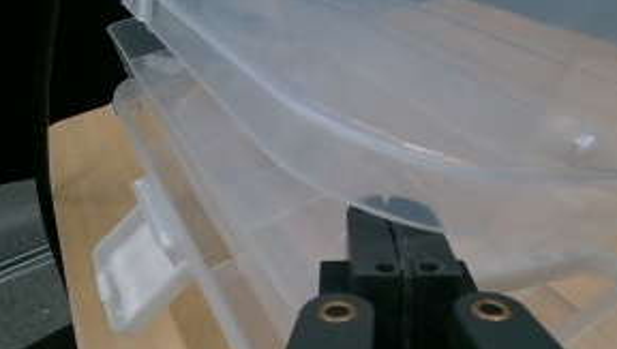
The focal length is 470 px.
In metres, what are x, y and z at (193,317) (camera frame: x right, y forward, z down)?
(-0.072, 0.299, 0.092)

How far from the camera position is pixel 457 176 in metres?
0.088

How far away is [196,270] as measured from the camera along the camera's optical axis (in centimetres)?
20.6

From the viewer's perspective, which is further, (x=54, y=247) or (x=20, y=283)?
(x=20, y=283)

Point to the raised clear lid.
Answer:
(431, 73)

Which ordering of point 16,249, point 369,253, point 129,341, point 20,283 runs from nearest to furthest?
1. point 369,253
2. point 129,341
3. point 20,283
4. point 16,249

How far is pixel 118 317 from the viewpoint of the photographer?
0.737 feet

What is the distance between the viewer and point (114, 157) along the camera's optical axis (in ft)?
1.557

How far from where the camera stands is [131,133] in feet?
0.992

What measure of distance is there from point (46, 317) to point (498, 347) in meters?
1.360

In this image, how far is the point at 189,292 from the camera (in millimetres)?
317

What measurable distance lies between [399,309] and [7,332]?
1.376 metres

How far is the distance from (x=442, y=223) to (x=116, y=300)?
193 mm

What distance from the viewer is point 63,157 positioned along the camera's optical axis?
19.21 inches

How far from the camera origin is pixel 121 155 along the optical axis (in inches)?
18.70

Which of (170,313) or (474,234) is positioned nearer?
(474,234)

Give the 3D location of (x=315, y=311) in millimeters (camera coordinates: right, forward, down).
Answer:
(1, 69, 21)
